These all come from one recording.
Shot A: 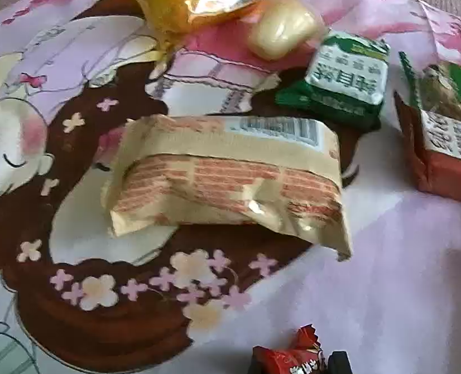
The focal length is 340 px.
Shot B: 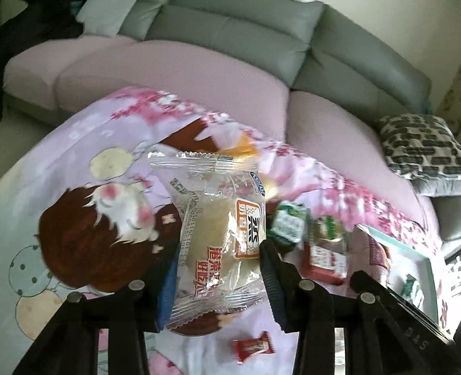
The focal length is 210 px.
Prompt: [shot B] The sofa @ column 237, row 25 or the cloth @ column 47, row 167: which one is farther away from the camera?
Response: sofa

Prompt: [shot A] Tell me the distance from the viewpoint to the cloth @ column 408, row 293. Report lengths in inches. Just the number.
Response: 4.9

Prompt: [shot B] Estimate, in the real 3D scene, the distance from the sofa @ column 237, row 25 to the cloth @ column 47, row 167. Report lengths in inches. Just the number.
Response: 37.9

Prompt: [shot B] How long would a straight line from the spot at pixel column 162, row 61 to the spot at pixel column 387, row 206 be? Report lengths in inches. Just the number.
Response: 30.9

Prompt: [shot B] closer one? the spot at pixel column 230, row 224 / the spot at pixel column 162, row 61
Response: spot at pixel column 230, row 224

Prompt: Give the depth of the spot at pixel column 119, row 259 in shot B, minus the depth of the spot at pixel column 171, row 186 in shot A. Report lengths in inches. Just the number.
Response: 2.9

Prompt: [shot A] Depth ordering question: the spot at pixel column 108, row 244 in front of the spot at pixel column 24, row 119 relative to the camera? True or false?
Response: true

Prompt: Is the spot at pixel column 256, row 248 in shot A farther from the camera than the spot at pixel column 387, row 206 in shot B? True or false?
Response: false

